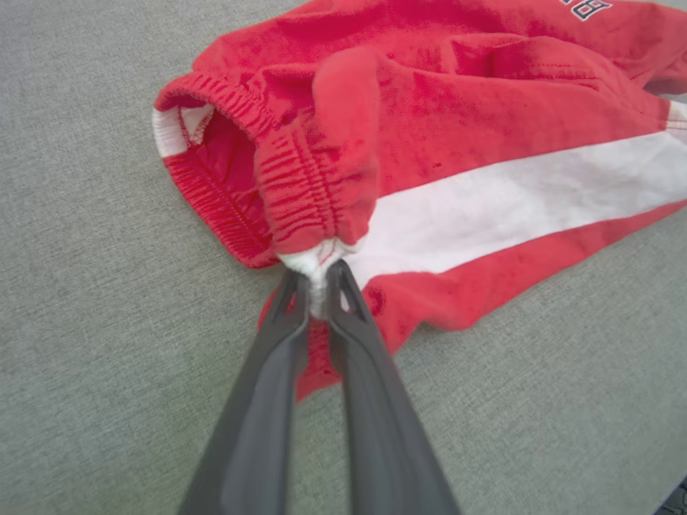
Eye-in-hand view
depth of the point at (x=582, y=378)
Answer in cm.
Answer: approximately 16.6cm
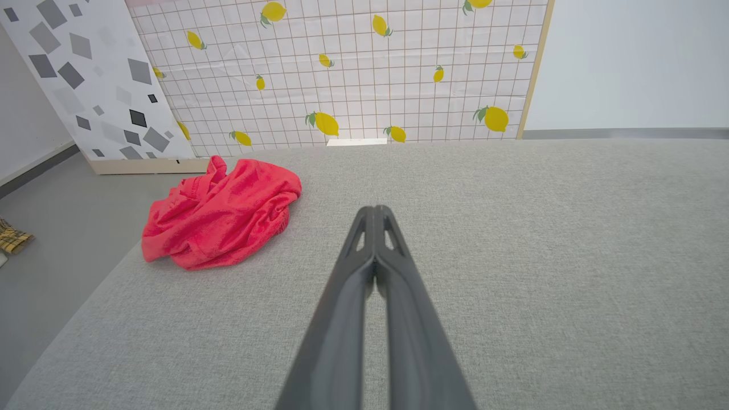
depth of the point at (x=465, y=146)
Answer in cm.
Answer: approximately 47.3cm
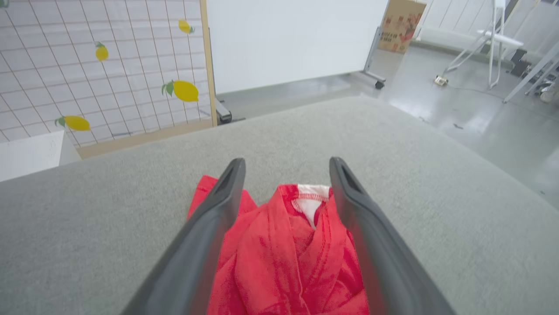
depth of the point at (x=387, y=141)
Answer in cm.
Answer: approximately 37.3cm
